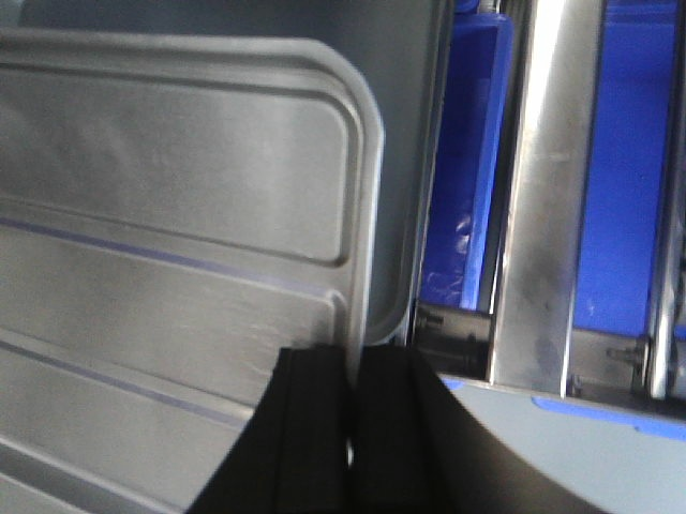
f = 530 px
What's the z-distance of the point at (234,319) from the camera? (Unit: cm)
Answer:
14.3 cm
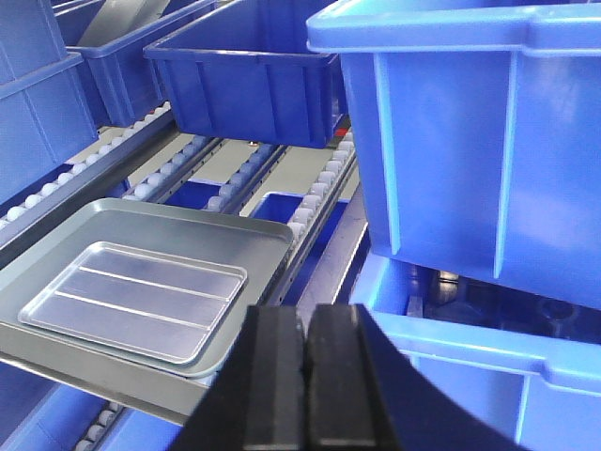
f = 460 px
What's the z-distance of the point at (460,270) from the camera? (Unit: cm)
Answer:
31.3 cm
